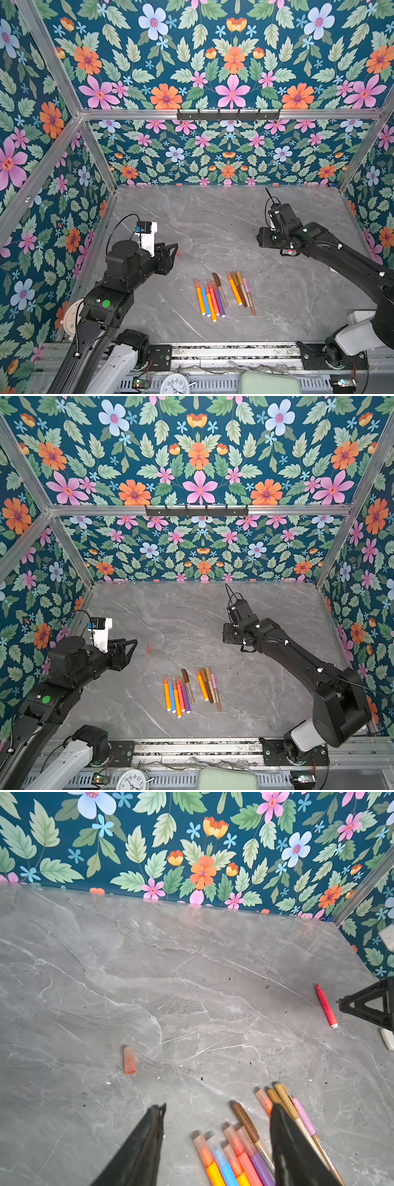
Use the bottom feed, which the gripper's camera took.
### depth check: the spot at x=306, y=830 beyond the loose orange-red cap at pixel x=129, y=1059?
yes

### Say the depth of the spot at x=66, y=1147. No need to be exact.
approx. 28 centimetres

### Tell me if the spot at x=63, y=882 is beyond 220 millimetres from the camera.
yes

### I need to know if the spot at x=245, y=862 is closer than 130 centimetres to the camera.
yes

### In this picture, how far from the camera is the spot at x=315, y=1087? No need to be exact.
approx. 40 centimetres

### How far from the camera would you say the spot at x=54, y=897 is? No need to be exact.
approx. 50 centimetres

